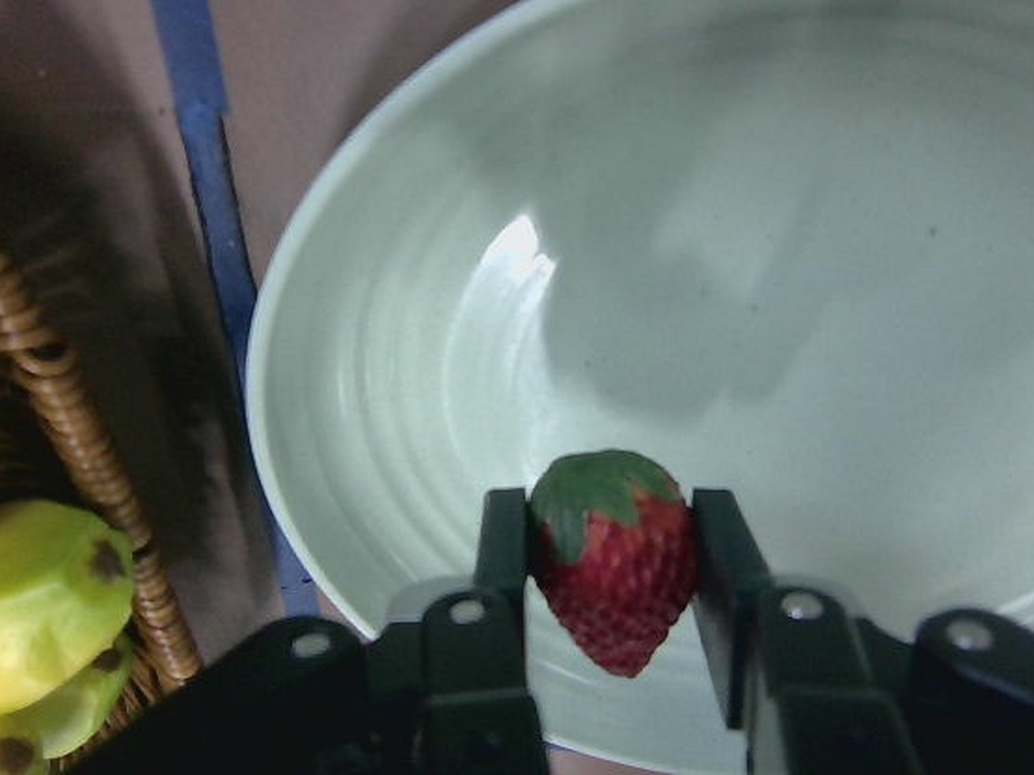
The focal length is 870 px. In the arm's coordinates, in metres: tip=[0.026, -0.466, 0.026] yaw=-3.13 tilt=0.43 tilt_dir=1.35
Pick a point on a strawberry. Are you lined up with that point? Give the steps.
Strawberry: at (615, 561)
Spot straight below the gripper: (611, 536)
Offset right in the picture ≈ 0.001 m
Offset up in the picture ≈ 0.016 m (measured in the arm's xy plane; from this camera angle, the point appears below the landing spot)
Picture right, in the arm's axes = (cos(yaw), sin(yaw)) = (cos(-3.13), sin(-3.13)) = (-1.000, -0.012)
Picture up, in the arm's axes = (-sin(yaw), cos(yaw)) = (0.012, -1.000)
Move = offset right × picture right + offset up × picture up = 0.001 × (-1.000, -0.012) + 0.016 × (0.012, -1.000) = (-0.001, -0.016) m
Goal = tip + move = (0.026, -0.466) + (-0.001, -0.016) = (0.025, -0.482) m
Distance to move = √((-0.001)² + (-0.016)²) = 0.016 m
Lined up (within 0.02 m)? 0.016 < 0.02, so yes
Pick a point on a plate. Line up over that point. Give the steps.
Plate: at (761, 211)
Spot straight below the gripper: (611, 536)
Offset right in the picture ≈ 0.023 m
Offset up in the picture ≈ 0.056 m
Picture right, in the arm's axes = (cos(yaw), sin(yaw)) = (cos(-3.13), sin(-3.13)) = (-1.000, -0.012)
Picture up, in the arm's axes = (-sin(yaw), cos(yaw)) = (0.012, -1.000)
Move = offset right × picture right + offset up × picture up = 0.023 × (-1.000, -0.012) + 0.056 × (0.012, -1.000) = (-0.022, -0.056) m
Goal = tip + move = (0.026, -0.466) + (-0.022, -0.056) = (0.004, -0.522) m
Distance to move = √((-0.022)² + (-0.056)²) = 0.060 m
Already lined up (within 0.02 m)? 0.060 ≥ 0.02, so no
